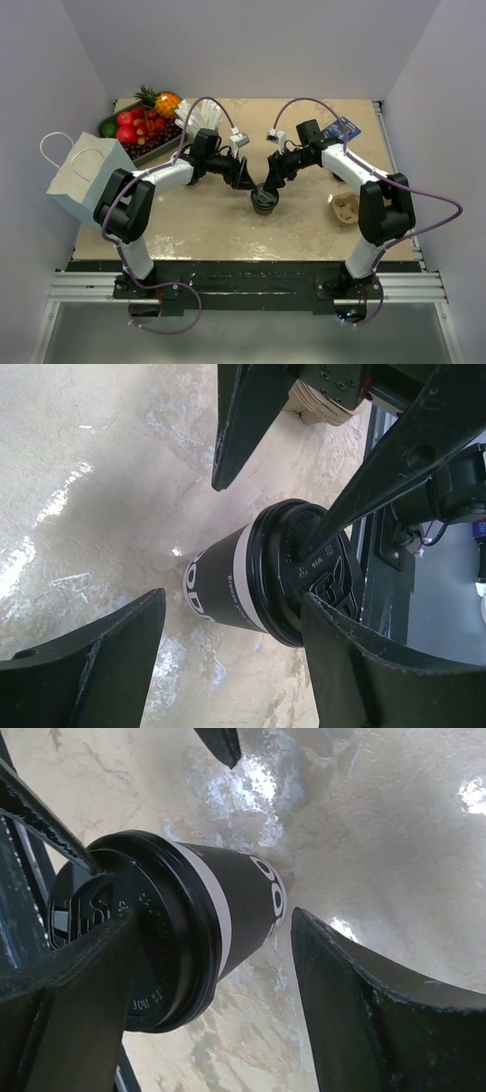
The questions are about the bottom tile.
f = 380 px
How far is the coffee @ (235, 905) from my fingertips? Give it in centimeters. 2.5cm.
